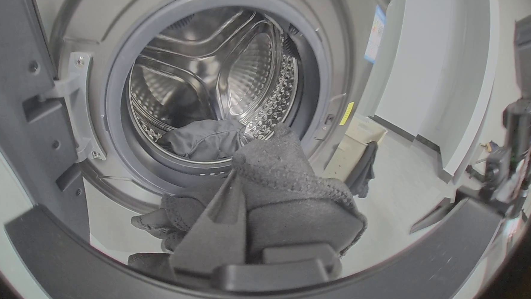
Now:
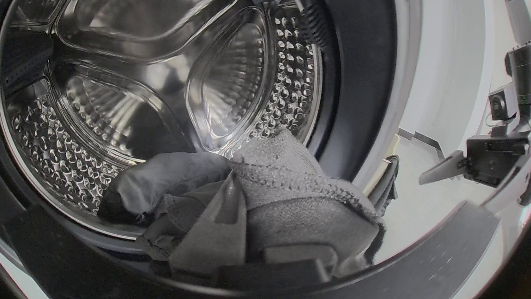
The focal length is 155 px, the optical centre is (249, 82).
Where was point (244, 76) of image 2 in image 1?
[257, 70]
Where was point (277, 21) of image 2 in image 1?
[281, 31]
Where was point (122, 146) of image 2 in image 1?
[165, 117]
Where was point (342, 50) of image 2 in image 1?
[302, 59]
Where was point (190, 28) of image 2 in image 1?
[221, 37]
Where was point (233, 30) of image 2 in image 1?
[251, 37]
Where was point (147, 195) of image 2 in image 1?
[189, 143]
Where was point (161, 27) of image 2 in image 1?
[202, 36]
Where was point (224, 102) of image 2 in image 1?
[241, 89]
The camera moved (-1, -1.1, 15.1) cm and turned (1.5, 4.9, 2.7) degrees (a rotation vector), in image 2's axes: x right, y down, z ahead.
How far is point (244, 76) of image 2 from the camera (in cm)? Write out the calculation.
Same point in image 1: (257, 70)
Lens distortion: small
Without the rotation = (257, 70) rotated by (-1.5, -4.9, -2.7) degrees = (243, 74)
Shift in y = 74 − 76 = -2 px, too small to triangulate
Depth by eye ≈ 38.3 cm
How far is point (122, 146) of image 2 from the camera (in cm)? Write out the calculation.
Same point in image 1: (165, 117)
Lens distortion: too large to triangulate
Depth by eye ≈ 28.2 cm
